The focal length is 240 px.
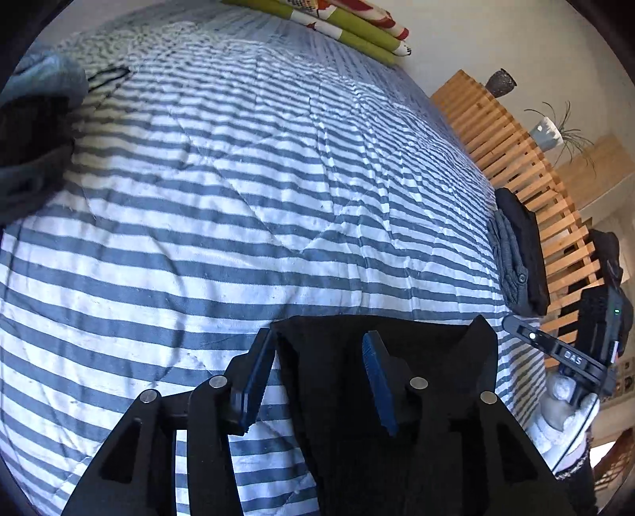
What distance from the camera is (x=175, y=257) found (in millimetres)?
115

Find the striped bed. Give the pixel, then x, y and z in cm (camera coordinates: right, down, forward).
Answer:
[238,222], at (-5.1, -2.6, 14.2)

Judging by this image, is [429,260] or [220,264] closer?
[220,264]

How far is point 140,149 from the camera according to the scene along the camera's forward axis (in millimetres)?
123

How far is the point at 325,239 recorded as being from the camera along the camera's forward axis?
16.9 cm

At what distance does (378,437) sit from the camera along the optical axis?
0.117 metres

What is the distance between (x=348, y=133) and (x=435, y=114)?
825 mm

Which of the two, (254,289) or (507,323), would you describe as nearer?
(254,289)

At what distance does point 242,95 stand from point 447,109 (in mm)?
1210

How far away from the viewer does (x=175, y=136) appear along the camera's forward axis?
142mm

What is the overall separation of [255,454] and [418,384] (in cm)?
9.0

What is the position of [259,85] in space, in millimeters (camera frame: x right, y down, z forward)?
(-72, -207, 218)

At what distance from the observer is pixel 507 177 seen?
0.639m

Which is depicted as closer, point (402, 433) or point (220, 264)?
point (402, 433)

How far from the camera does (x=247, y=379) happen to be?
75 millimetres

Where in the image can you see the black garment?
(351, 416)

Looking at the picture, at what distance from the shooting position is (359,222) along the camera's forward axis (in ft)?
0.631

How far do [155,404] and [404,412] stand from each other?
82 millimetres

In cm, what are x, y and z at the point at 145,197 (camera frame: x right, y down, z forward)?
(-10.8, -4.1, 11.5)
